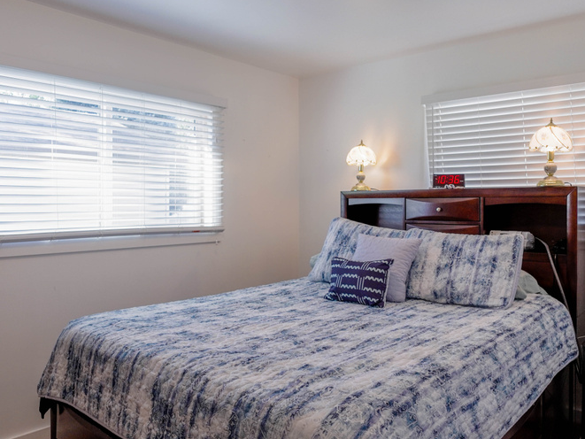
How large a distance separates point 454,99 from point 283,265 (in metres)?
1.98

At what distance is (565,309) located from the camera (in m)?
2.55

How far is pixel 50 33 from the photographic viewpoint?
9.40ft

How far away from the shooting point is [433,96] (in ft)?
11.6

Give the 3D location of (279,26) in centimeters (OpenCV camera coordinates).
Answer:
(-8, -123, 312)

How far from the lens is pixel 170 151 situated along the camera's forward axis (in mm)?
3483

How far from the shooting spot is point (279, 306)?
250 centimetres

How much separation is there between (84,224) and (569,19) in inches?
126

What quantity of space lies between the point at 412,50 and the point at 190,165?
6.06 feet

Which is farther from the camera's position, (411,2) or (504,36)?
(504,36)

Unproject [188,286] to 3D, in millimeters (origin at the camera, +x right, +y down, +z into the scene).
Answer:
(-751, 480, 3587)

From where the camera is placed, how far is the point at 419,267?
271 cm

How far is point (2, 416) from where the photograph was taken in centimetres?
274

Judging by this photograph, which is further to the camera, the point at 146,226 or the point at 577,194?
the point at 146,226

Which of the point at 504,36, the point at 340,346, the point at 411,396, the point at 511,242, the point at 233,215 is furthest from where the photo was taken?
the point at 233,215

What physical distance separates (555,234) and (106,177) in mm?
2828

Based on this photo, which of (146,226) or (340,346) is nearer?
(340,346)

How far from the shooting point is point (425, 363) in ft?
5.28

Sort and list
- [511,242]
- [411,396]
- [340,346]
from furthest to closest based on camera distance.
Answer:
[511,242] > [340,346] > [411,396]

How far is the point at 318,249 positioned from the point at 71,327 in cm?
245

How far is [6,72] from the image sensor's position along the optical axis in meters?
2.68

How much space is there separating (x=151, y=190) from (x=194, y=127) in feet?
1.93

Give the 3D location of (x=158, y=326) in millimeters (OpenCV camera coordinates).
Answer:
(-560, 447, 2098)
